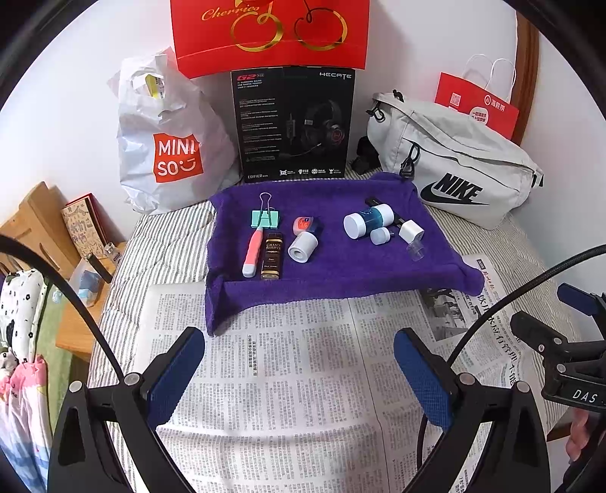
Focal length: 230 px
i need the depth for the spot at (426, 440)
15.9 cm
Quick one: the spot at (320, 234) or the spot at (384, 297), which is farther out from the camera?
the spot at (320, 234)
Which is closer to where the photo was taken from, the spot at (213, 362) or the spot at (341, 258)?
the spot at (213, 362)
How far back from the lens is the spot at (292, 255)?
30.6 cm
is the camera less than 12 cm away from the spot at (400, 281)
no
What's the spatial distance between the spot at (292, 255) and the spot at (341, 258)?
6.6 cm
